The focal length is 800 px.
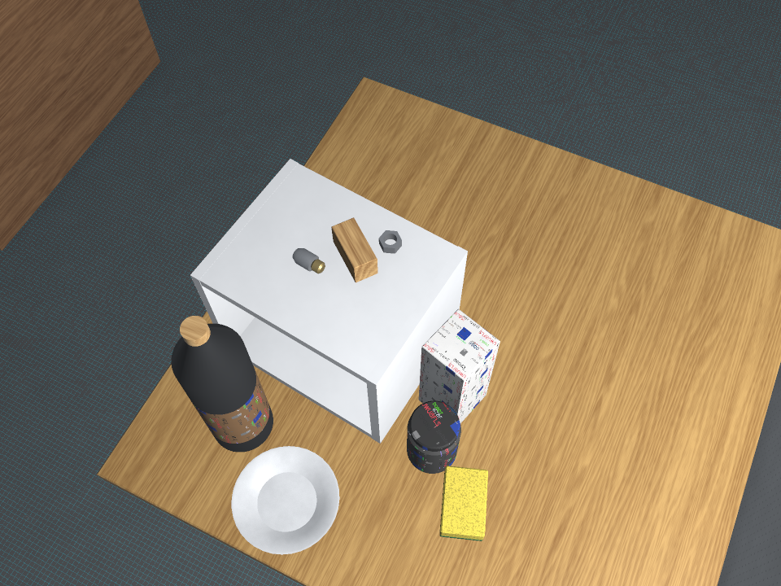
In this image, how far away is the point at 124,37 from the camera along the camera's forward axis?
2.11 metres

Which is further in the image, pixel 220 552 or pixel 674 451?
pixel 220 552

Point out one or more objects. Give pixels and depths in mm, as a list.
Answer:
- plug (308, 260): 992 mm
- nut (390, 236): 1025 mm

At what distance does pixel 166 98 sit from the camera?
2237mm

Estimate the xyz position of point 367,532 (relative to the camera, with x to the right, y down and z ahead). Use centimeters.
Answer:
(-3.1, 32.1, 107.2)

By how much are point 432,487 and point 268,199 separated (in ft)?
1.48

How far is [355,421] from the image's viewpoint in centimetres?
113.2

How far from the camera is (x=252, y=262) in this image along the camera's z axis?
101.6cm

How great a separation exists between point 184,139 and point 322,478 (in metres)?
1.35

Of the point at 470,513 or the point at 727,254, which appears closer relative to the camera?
the point at 470,513

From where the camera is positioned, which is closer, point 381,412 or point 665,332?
point 381,412

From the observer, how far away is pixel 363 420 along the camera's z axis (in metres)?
1.13

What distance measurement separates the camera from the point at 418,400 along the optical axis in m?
1.16

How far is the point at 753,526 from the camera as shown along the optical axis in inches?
39.10

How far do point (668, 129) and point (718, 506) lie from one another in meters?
1.34

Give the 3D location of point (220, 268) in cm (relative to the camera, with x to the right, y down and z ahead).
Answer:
(-21.5, -3.1, 101.3)

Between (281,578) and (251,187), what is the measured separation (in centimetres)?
98.2

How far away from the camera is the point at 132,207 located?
2.06 meters
